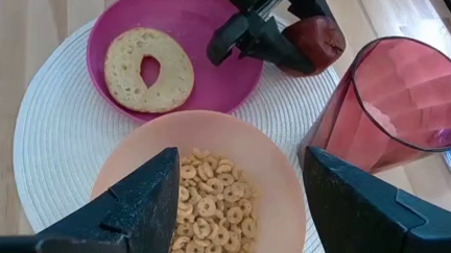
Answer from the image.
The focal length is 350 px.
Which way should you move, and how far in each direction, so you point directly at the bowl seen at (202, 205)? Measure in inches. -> Aiming the tool tip at the bowl seen at (202, 205) without moving forward requires 1.0 inches left and 5.0 inches down.
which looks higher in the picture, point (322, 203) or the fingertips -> In the picture, the fingertips appear higher than point (322, 203).
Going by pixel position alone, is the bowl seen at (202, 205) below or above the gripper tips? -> In the picture, the bowl seen at (202, 205) is below the gripper tips.
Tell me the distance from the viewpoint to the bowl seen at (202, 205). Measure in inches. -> The bowl seen at (202, 205) lies at roughly 11.8 inches from the camera.
